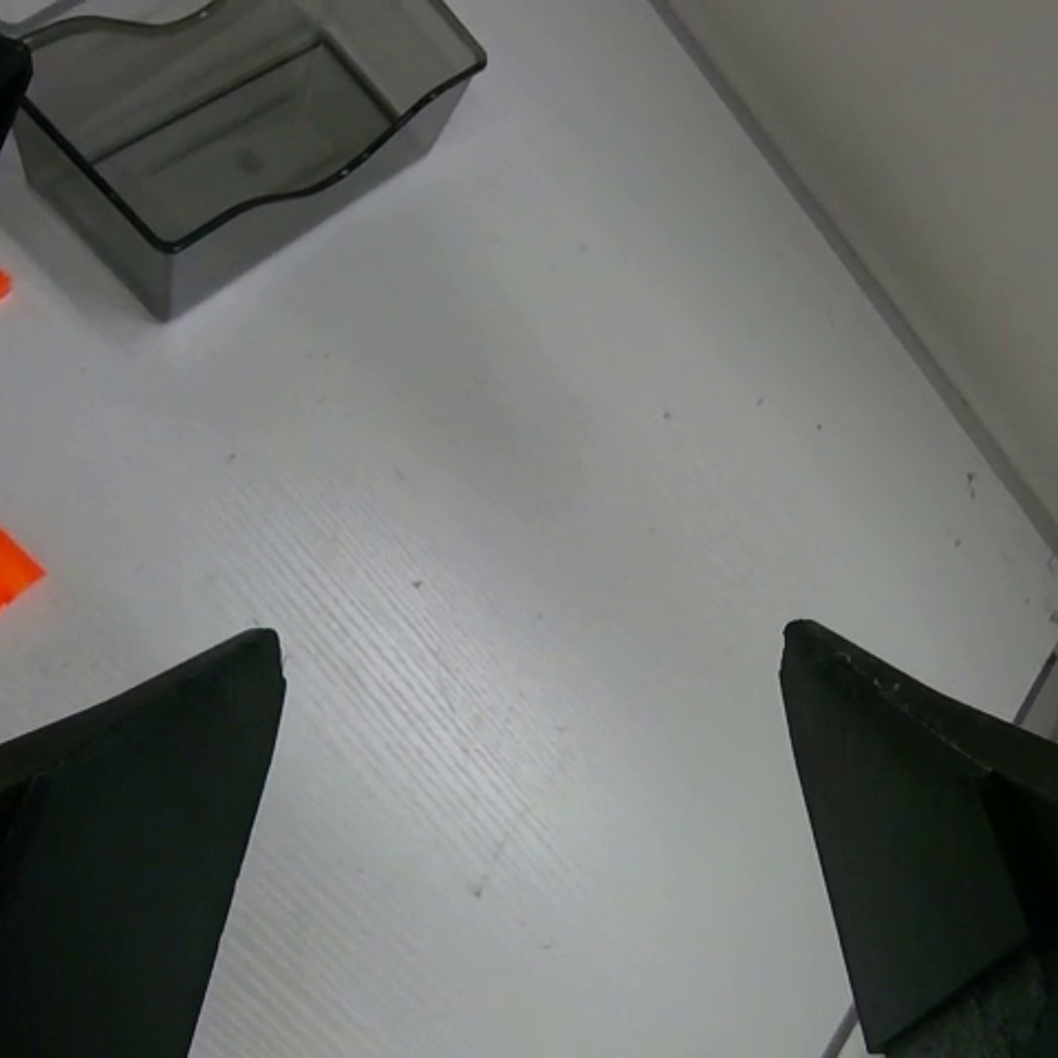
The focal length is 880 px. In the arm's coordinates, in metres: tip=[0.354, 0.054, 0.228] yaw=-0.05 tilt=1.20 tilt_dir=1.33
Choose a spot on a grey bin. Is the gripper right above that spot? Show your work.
Grey bin: at (192, 142)
Spot straight below the gripper: (304, 724)
Offset right in the picture ≈ -0.065 m
Offset up in the picture ≈ 0.231 m
Picture right, in the arm's axes = (cos(yaw), sin(yaw)) = (cos(-0.05), sin(-0.05)) = (0.999, -0.050)
Picture up, in the arm's axes = (-sin(yaw), cos(yaw)) = (0.050, 0.999)
Move = offset right × picture right + offset up × picture up = -0.065 × (0.999, -0.050) + 0.231 × (0.050, 0.999) = (-0.053, 0.234) m
Target = tip + move = (0.354, 0.054) + (-0.053, 0.234) = (0.301, 0.288) m
Distance to move = √((-0.053)² + 0.234²) = 0.240 m
Lined up (within 0.02 m)? 0.240 ≥ 0.02, so no
